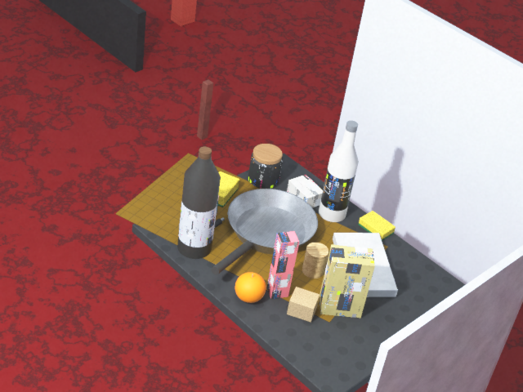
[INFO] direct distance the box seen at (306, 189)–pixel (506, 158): 0.54 m
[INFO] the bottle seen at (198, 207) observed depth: 2.35 m
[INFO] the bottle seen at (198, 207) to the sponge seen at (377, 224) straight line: 0.54 m
